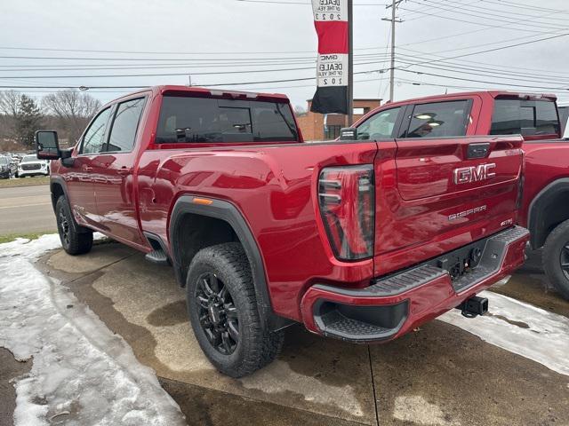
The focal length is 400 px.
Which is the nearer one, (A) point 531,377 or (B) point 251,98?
(A) point 531,377

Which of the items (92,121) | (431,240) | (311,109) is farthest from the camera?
(311,109)

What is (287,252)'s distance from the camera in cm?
198

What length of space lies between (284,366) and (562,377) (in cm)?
182

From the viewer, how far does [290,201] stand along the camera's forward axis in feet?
6.26

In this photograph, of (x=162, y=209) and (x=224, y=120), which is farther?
(x=224, y=120)

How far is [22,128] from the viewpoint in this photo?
225 ft

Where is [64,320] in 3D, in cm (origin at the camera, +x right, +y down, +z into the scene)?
(-193, 95, 348)

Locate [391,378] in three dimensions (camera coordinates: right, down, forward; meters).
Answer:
(0.70, 1.09, 2.60)

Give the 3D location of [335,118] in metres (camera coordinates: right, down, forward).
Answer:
(1.21, -2.25, 9.42)

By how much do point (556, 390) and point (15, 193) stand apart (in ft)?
60.2

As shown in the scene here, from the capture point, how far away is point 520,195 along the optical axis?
9.51ft

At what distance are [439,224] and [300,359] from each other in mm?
1397

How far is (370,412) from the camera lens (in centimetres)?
228

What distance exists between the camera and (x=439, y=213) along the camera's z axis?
2.16 m

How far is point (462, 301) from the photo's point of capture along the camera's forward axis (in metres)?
2.27

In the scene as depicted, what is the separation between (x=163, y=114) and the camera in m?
3.51

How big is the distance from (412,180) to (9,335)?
3.41 metres

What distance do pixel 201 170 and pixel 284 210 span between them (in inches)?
31.8

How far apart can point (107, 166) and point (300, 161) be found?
106 inches

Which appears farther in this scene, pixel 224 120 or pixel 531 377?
pixel 224 120

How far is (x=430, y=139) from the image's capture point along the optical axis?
207 cm

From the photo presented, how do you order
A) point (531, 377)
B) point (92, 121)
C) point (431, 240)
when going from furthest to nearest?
point (92, 121) → point (531, 377) → point (431, 240)
